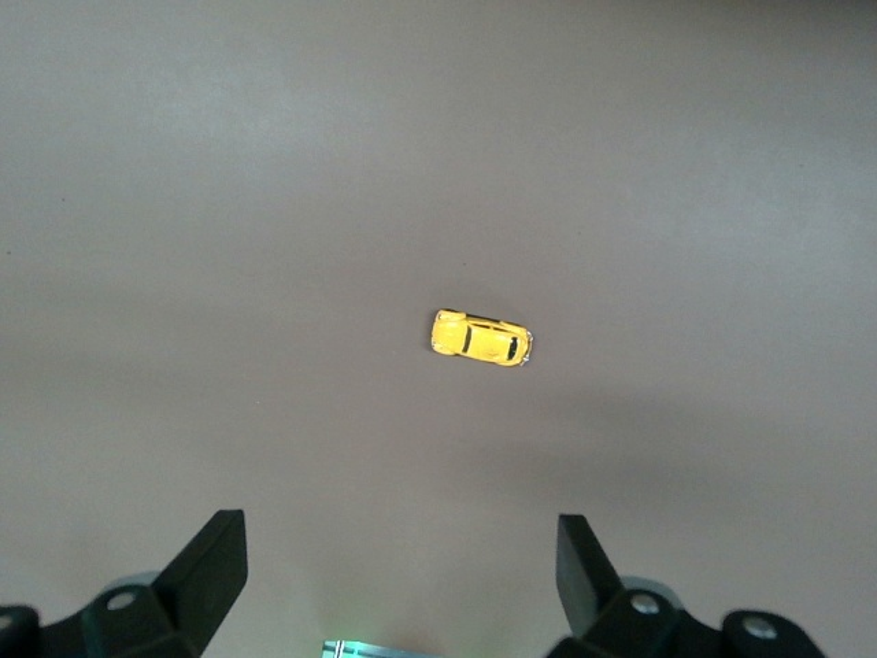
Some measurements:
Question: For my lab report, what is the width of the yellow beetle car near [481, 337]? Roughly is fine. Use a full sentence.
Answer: The span of the yellow beetle car near [481, 337] from edge to edge is 5 centimetres.

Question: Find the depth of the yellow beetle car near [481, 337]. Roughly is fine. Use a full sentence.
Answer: By my estimate, the yellow beetle car near [481, 337] is 56 centimetres from the camera.

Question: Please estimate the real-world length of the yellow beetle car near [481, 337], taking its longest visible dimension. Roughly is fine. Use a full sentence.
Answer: Lengthwise, the yellow beetle car near [481, 337] comes in at around 11 centimetres.

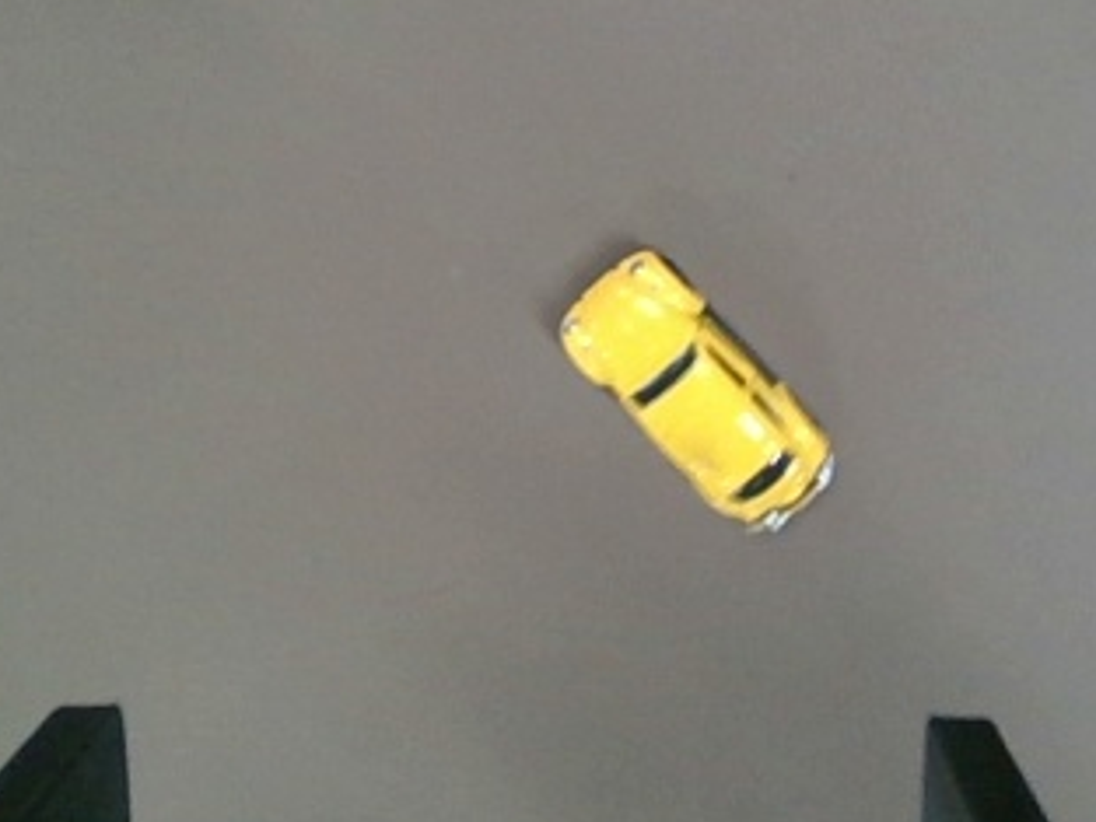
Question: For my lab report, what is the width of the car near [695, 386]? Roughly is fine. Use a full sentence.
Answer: The span of the car near [695, 386] from edge to edge is 5 centimetres.

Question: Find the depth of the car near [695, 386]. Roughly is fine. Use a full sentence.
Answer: By my estimate, the car near [695, 386] is 46 centimetres from the camera.

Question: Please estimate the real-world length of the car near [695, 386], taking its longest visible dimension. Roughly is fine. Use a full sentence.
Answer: Lengthwise, the car near [695, 386] comes in at around 11 centimetres.

